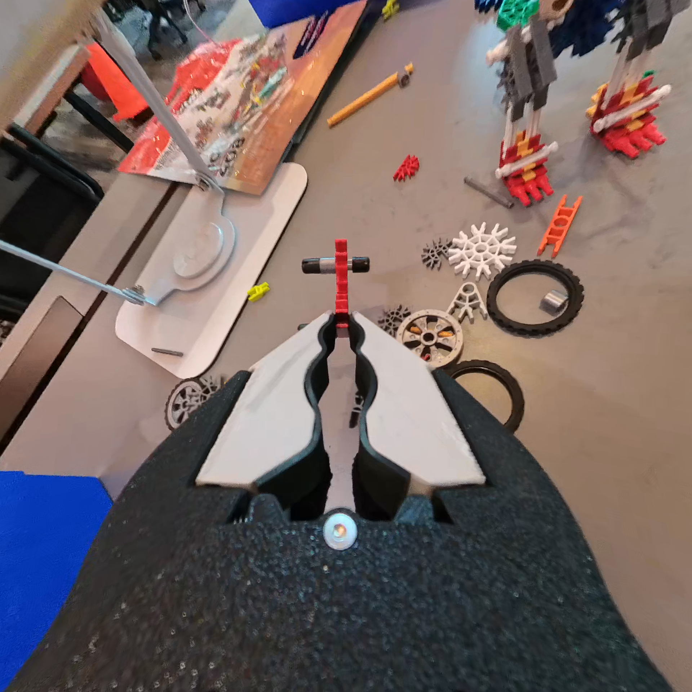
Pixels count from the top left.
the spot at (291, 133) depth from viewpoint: 284 millimeters
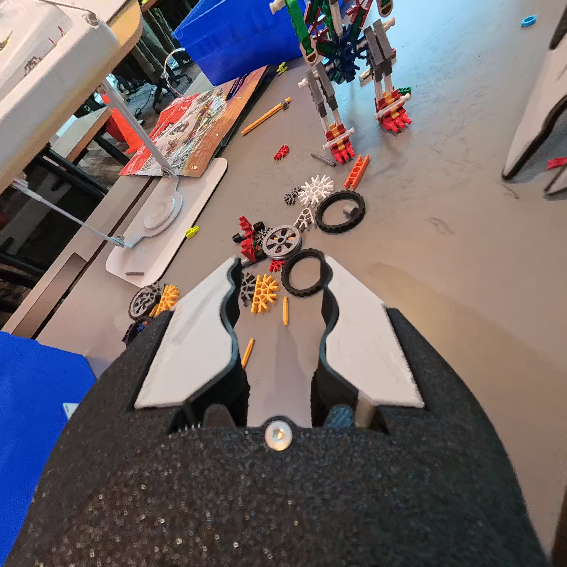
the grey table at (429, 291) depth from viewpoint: 159 millimeters
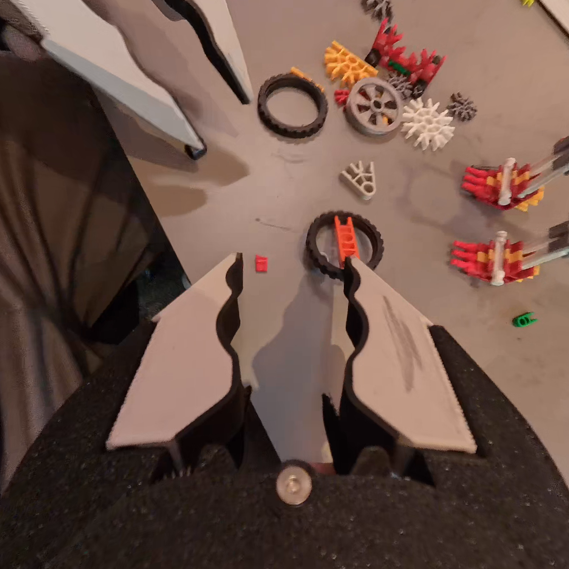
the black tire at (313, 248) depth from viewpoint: 166 millimeters
